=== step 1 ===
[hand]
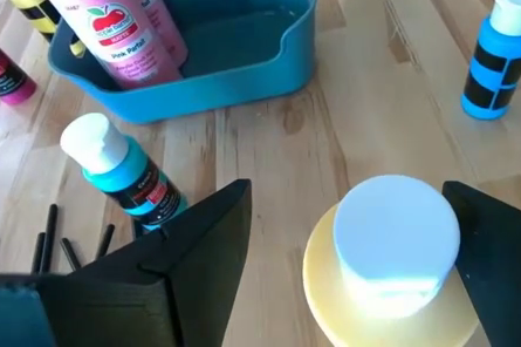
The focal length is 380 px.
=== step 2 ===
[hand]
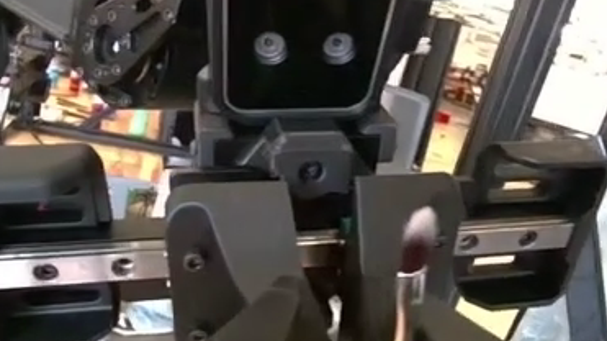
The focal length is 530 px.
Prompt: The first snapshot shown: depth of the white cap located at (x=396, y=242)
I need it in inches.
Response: 3.1 inches

